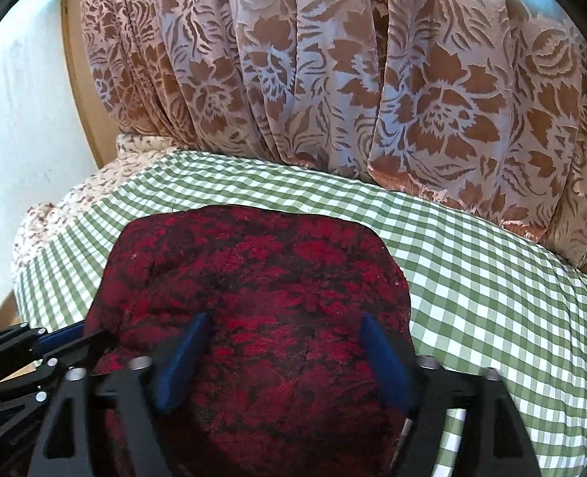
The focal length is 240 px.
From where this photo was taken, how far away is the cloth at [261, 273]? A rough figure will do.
It's about 5 inches away.
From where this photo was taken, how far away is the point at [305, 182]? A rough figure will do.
It's about 16 inches away.
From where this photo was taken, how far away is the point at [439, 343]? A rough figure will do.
It's about 7 inches away.
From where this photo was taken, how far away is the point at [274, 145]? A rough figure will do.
It's about 19 inches away.
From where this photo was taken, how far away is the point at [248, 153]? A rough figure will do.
It's about 21 inches away.
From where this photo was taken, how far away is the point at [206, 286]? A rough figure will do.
It's about 5 inches away.
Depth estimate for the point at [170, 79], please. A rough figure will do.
Estimated at 17 inches.
